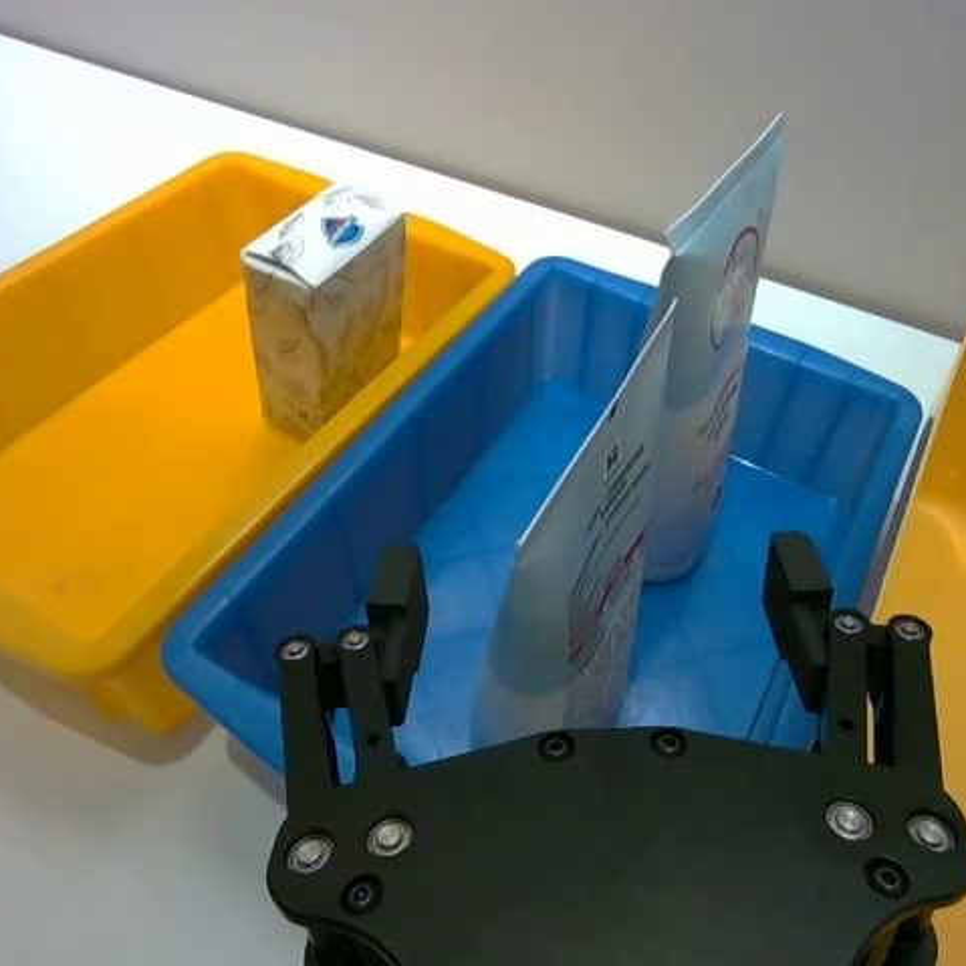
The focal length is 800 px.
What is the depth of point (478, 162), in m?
0.541
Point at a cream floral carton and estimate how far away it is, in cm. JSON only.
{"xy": [323, 301], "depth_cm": 29.6}
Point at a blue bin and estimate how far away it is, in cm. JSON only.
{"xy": [323, 545], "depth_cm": 27.3}
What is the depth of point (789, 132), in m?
0.442
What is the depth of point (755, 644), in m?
0.329
